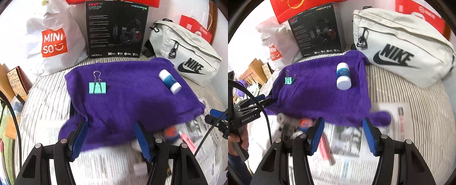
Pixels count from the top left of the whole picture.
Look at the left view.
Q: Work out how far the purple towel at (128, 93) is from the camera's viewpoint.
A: ~9.2 inches.
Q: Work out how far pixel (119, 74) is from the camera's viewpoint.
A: ~10.9 inches.
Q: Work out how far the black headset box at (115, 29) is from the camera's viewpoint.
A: ~10.7 inches.
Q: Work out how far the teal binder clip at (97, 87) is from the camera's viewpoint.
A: ~8.9 inches.
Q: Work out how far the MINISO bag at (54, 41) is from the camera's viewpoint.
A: ~7.5 inches.
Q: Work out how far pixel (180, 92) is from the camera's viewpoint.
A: ~9.7 inches.
